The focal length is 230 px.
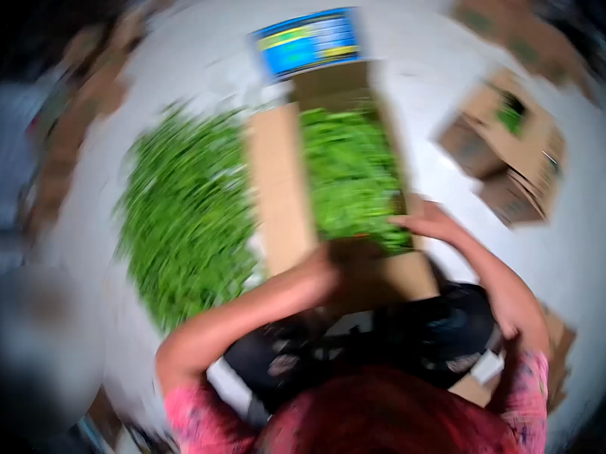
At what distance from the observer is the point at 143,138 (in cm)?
90.0

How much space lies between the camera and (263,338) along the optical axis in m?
0.335

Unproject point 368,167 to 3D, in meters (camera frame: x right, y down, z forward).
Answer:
(0.133, -0.122, 0.452)

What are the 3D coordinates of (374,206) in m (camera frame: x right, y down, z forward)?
(0.141, -0.041, 0.449)

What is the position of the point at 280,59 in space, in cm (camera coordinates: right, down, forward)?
(-6.0, -39.2, 44.2)

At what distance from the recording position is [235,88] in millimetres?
845

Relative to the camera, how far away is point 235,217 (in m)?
0.745

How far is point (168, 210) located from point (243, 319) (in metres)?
0.640

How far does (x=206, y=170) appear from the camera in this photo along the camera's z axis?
0.771 metres

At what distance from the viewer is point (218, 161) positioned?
80.0 cm

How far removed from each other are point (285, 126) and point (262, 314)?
351 millimetres

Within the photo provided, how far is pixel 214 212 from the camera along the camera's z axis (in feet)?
2.398

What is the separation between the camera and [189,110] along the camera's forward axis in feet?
2.849

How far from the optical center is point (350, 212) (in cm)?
45.0

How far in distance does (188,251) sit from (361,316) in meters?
0.616

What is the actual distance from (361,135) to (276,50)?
0.962ft
